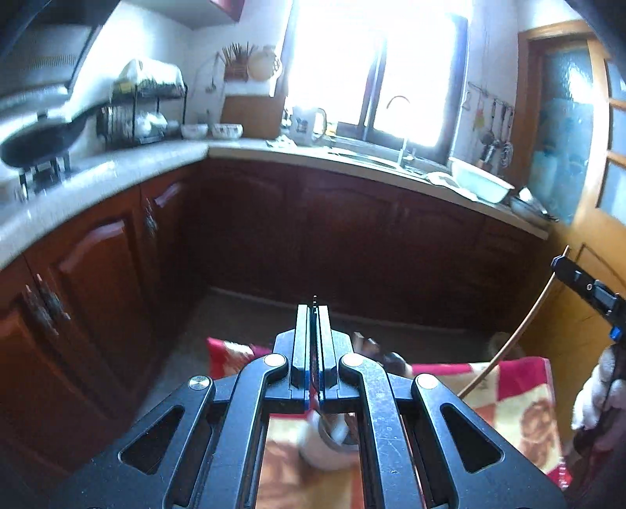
pixel 101,262 vs pixel 488,289, which is further away
pixel 488,289
If I'm looking through this camera, how far away is pixel 340,437? Measure in m. Number only.
0.216
What's the distance to pixel 204,129 from the camera position? Measure in m. Number only.
1.058
